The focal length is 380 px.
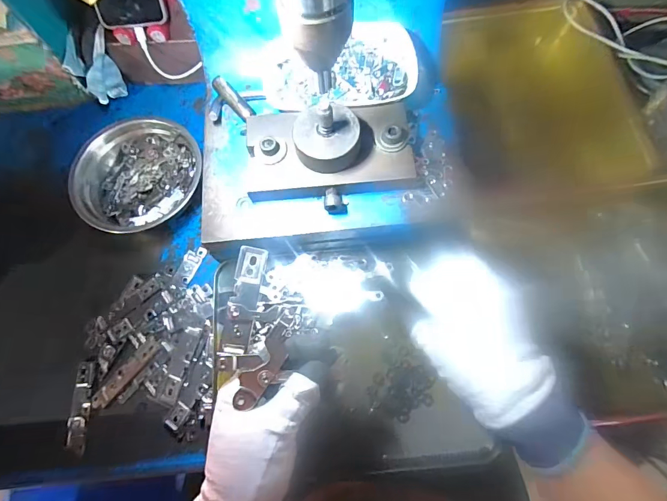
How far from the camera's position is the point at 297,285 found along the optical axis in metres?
0.374

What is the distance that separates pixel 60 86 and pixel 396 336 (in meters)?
0.519

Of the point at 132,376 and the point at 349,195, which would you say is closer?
the point at 349,195

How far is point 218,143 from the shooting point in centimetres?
37.1

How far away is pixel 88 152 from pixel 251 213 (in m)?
0.236

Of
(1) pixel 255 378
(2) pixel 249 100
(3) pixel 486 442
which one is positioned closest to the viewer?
(1) pixel 255 378

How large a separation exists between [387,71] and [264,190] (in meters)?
0.166

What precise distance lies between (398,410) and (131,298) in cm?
31.1

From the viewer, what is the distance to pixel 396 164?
0.338 metres

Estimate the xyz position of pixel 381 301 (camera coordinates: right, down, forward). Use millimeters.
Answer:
(46, 49, 367)

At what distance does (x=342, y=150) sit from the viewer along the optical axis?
0.319 metres

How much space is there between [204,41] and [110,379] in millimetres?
363

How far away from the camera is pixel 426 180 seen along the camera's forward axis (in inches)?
13.69

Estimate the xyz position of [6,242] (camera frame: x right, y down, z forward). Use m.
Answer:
(-0.445, -0.010, 0.516)

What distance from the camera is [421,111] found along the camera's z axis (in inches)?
14.80

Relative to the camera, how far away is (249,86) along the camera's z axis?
0.392m

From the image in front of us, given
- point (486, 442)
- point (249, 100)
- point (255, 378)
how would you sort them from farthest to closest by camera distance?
point (249, 100) → point (486, 442) → point (255, 378)

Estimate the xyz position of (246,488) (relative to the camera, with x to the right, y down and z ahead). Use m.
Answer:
(-0.053, 0.146, 0.233)

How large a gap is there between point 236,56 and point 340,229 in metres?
0.213

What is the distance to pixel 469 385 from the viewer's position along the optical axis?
0.286 meters

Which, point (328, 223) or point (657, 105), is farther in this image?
point (657, 105)

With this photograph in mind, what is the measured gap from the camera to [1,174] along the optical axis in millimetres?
520

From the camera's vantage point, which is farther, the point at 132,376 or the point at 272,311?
the point at 132,376
